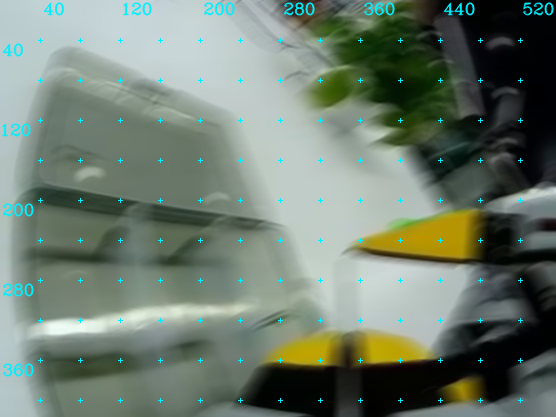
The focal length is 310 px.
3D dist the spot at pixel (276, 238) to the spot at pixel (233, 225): 34 mm
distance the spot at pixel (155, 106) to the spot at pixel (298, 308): 176 mm
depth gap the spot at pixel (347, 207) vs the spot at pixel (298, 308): 272 mm
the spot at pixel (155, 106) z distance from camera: 209 mm
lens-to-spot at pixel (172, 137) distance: 211 mm
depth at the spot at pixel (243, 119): 360 mm
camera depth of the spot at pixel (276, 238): 206 mm
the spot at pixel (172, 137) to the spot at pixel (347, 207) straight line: 314 mm
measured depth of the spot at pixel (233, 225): 186 mm
